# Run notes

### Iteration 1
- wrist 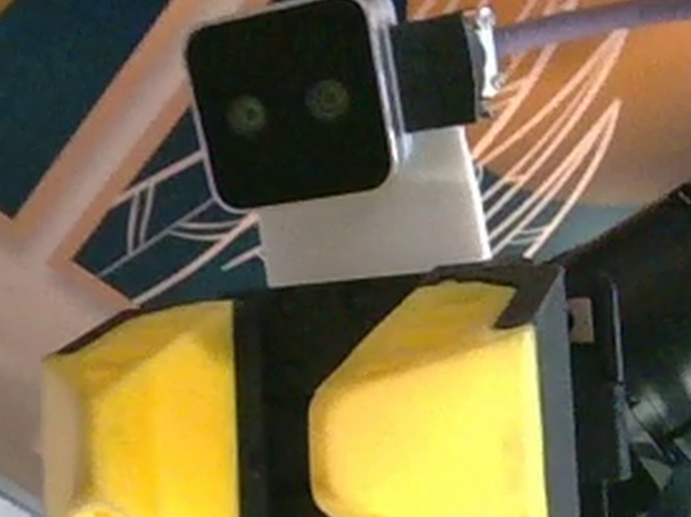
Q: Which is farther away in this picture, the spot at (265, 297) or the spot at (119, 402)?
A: spot at (265, 297)
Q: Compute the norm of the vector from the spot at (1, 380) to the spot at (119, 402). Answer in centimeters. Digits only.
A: 50.5
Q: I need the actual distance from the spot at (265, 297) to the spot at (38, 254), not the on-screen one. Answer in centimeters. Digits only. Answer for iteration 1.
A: 40.5
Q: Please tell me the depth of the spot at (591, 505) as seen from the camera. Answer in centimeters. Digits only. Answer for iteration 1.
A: 20.5

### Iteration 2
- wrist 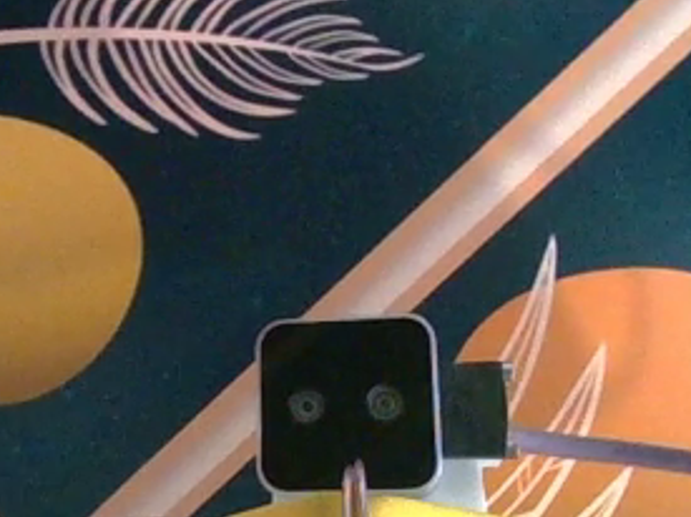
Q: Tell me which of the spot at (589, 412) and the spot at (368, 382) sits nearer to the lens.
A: spot at (368, 382)
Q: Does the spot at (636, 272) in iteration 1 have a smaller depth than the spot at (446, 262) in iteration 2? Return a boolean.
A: true
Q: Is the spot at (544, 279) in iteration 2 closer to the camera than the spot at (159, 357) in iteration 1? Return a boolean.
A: false
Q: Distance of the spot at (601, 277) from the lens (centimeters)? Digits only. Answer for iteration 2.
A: 60.9
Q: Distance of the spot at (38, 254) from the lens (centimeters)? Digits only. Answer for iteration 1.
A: 58.5
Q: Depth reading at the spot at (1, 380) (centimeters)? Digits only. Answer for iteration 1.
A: 61.4
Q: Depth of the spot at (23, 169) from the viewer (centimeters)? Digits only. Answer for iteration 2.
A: 58.9
